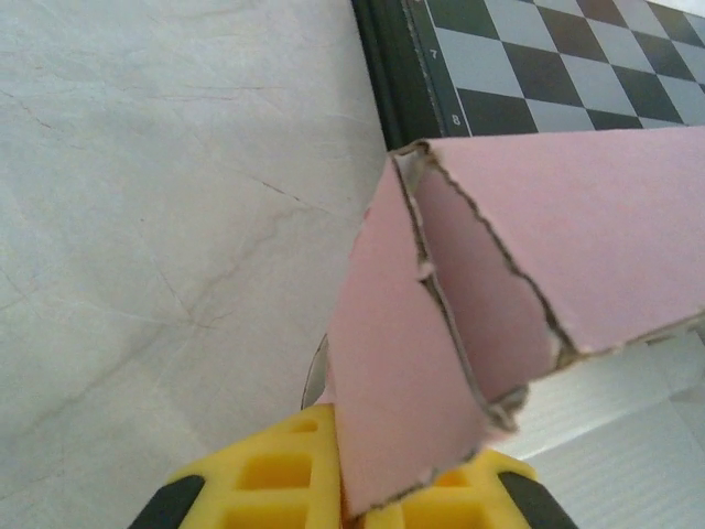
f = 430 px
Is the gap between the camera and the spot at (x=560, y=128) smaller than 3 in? No.
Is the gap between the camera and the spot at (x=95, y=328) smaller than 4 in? No.
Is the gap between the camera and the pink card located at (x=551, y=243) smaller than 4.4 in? Yes.
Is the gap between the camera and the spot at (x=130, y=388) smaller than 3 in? No.
